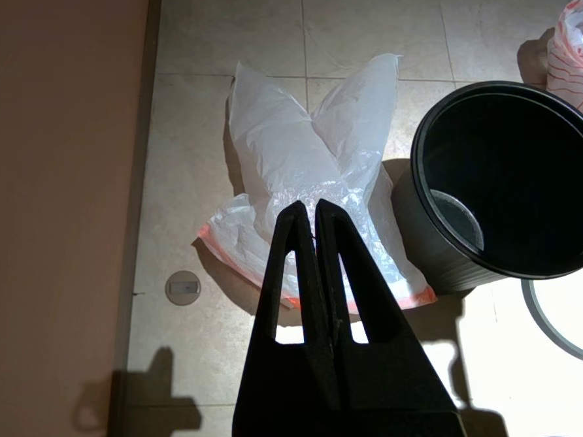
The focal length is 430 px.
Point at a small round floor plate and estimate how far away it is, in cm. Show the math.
Location: (184, 283)
Edge pixels: (165, 288), (200, 288)
Size in pixels = 200 − 165 = 35 px
Actual size ≈ 6.1 cm
Distance from the camera = focal length × actual size / size in pixels = 430 × 6.1 / 35 = 74.9 cm
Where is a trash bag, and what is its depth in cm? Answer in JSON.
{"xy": [309, 155], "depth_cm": 62.8}
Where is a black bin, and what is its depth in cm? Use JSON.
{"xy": [510, 191], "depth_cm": 70.3}
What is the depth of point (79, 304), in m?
0.527
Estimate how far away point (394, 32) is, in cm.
104.5
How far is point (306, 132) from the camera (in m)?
0.681
